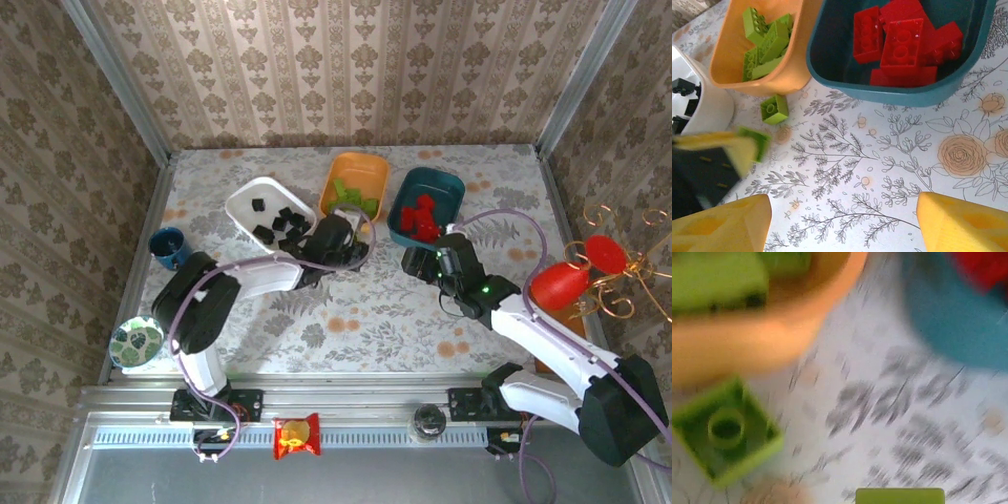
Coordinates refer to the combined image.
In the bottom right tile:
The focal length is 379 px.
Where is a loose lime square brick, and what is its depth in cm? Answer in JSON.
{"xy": [724, 432], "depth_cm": 14.7}
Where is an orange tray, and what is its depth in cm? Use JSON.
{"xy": [714, 338], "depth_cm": 11.2}
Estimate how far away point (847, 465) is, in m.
0.17
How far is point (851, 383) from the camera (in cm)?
18.8
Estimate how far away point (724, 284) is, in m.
0.15
